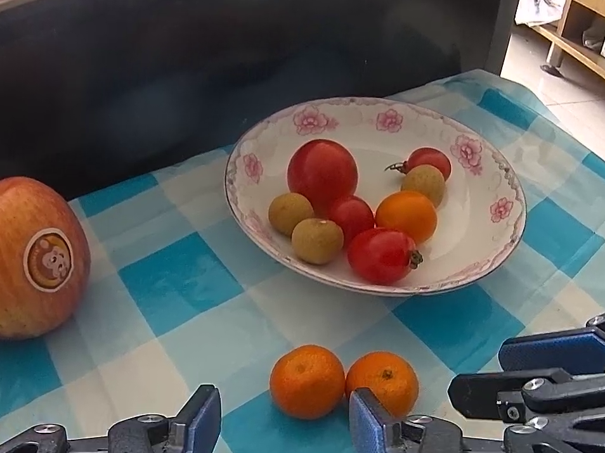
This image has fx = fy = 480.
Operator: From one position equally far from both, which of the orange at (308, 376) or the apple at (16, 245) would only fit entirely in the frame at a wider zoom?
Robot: The apple
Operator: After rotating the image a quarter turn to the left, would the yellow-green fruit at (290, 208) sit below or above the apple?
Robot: Above
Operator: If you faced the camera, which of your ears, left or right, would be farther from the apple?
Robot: Left
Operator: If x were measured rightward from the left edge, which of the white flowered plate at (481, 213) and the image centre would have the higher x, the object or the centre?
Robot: The object
